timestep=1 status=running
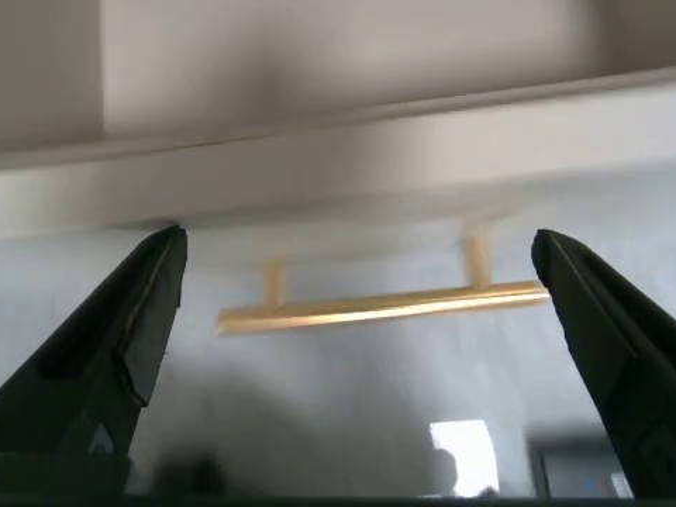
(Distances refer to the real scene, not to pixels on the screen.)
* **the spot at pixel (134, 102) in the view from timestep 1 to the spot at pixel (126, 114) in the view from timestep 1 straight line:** 1.0 cm
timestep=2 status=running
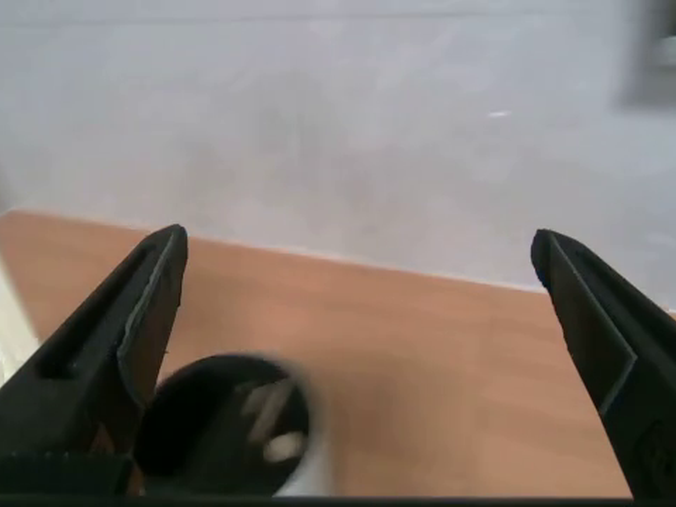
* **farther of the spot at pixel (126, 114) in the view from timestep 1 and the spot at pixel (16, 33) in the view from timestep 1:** the spot at pixel (126, 114) in the view from timestep 1
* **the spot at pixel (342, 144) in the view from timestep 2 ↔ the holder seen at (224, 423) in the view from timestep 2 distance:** 48.4 cm
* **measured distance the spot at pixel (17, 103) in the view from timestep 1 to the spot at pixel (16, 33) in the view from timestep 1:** 3.7 cm
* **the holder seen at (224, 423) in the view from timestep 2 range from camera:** 36.5 cm
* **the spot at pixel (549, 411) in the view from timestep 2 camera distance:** 59.0 cm
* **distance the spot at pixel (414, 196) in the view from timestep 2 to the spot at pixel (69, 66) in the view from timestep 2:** 65.7 cm
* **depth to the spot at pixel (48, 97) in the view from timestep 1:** 23.3 cm
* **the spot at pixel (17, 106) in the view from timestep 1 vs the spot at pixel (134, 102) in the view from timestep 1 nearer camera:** the spot at pixel (17, 106) in the view from timestep 1
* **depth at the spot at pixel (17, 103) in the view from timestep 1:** 21.1 cm
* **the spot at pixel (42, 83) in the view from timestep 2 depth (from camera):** 85.6 cm
